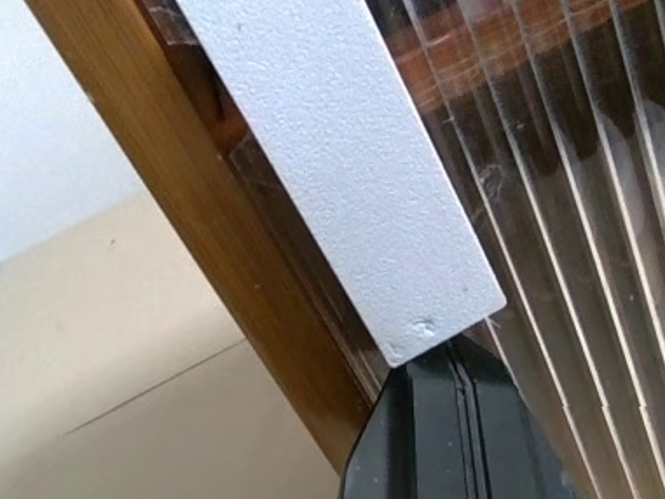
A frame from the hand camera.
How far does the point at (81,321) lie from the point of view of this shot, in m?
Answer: About 0.488 meters.
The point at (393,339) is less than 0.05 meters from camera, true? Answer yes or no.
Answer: No.
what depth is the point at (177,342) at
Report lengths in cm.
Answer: About 39.5 centimeters.
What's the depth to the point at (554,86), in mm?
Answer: About 104 millimeters.
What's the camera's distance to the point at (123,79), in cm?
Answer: About 9.3 centimeters.
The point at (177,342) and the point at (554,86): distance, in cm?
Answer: About 32.5 centimeters.
